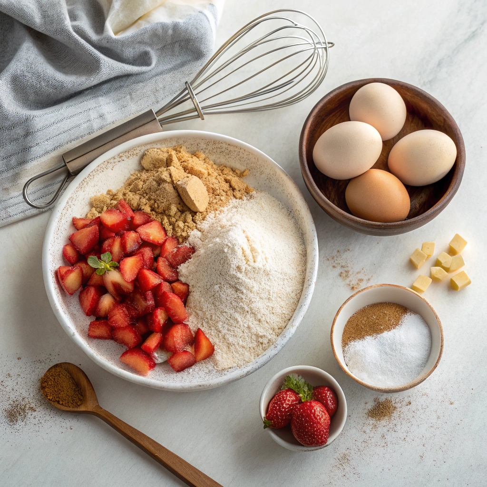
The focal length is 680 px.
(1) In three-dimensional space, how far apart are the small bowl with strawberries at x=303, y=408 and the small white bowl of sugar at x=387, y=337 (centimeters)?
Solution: about 9.3 cm
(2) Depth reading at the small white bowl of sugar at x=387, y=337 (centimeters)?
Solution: about 56.0 cm
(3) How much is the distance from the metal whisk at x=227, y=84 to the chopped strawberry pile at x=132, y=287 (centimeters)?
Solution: about 21.4 cm
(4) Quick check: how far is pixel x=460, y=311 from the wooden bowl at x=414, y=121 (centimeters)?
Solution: about 17.2 cm
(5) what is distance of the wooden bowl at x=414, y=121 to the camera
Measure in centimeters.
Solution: about 60.1 cm
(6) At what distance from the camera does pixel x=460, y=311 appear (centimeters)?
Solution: about 59.9 cm
